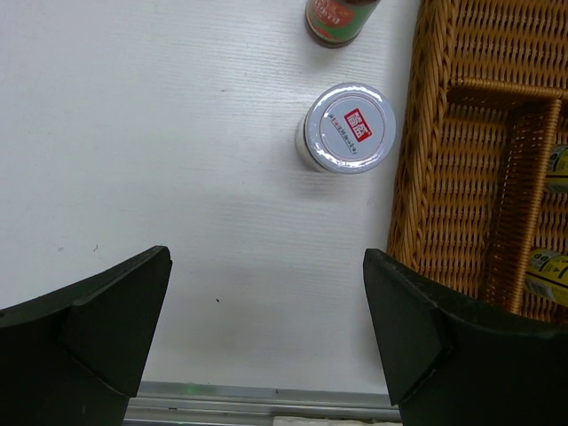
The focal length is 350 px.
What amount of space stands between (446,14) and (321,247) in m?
0.22

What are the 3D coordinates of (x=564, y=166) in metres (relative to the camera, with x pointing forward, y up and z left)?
(0.282, 0.041, -0.235)

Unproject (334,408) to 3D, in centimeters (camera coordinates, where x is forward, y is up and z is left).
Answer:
(36.7, -20.4, -6.0)

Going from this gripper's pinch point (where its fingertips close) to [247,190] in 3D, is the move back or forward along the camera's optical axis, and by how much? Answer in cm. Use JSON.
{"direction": "forward", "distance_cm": 18.4}

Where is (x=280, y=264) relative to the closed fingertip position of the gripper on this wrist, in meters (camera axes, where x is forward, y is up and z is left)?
(0.195, -0.031, -0.009)

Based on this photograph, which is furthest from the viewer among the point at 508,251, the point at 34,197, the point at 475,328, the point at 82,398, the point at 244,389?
the point at 244,389

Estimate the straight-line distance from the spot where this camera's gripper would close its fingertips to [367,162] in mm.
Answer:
124

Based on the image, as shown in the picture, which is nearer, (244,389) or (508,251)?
(508,251)

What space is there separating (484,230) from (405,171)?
4.17 inches

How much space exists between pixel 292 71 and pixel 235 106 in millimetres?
62

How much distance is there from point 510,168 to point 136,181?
35.0cm

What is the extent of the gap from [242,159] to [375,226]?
145mm

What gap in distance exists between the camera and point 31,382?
6.8cm

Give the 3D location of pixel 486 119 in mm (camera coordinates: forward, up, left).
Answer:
(325, 92, -198)

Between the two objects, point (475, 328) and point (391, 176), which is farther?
point (391, 176)

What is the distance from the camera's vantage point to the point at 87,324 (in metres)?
0.09

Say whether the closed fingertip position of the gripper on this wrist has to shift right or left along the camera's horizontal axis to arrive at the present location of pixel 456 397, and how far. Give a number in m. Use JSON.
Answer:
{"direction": "right", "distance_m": 0.043}

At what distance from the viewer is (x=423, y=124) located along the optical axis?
0.27 metres

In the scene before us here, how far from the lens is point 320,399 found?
36.6 cm

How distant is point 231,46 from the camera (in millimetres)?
315

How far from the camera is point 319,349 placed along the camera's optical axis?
0.36 metres

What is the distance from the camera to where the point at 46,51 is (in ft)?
1.02

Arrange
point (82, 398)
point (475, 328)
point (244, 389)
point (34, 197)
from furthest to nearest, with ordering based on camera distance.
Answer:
point (244, 389) → point (34, 197) → point (82, 398) → point (475, 328)

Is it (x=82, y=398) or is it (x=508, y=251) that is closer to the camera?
(x=82, y=398)

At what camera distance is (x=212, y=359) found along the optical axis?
0.36 m

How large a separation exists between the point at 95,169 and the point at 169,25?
5.83 inches

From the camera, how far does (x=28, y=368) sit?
0.07 meters
